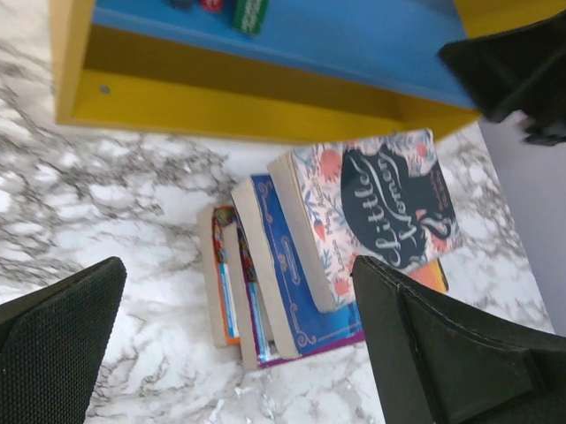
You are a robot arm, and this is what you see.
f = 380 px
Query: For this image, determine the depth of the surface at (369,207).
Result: I'd say 0.339 metres.
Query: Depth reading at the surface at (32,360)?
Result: The camera is 0.082 metres from the surface at (32,360).
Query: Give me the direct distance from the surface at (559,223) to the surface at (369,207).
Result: Around 0.575 metres.
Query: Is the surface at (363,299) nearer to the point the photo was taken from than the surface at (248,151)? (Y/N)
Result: Y.
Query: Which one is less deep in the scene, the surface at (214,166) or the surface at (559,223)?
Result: The closer one is the surface at (214,166).
